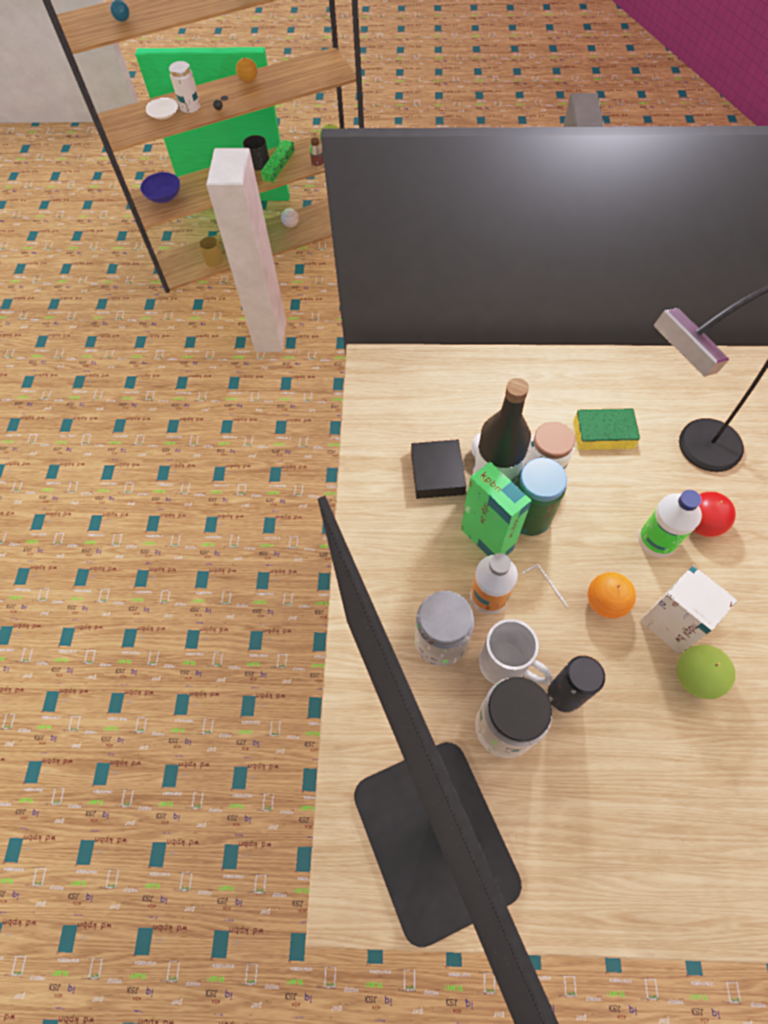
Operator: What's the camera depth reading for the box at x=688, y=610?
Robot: 0.9 m
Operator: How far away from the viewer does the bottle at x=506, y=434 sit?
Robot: 1.0 m
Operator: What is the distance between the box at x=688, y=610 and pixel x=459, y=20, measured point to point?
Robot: 3.7 m
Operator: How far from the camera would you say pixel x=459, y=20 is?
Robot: 3.5 m
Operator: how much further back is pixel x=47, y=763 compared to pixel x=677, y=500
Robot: 0.8 m
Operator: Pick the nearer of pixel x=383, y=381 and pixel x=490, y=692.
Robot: pixel x=490, y=692
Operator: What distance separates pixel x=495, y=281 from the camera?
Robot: 1.2 m
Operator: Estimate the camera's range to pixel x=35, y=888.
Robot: 1.7 m
